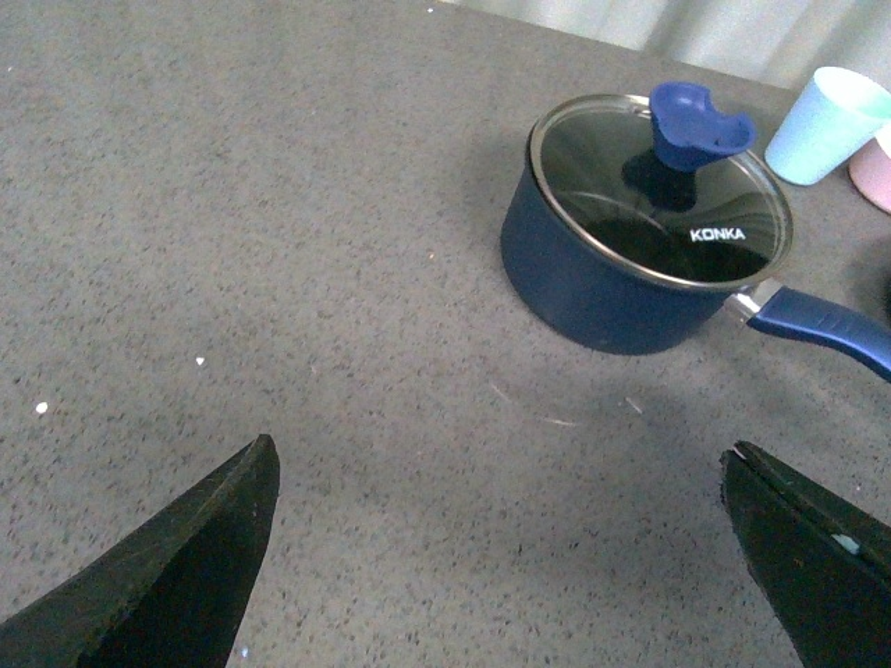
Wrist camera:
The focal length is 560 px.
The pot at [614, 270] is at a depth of 0.295m.
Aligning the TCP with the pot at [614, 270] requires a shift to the right.
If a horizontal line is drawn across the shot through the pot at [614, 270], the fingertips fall below it.
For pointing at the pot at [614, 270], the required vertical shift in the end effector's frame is down.
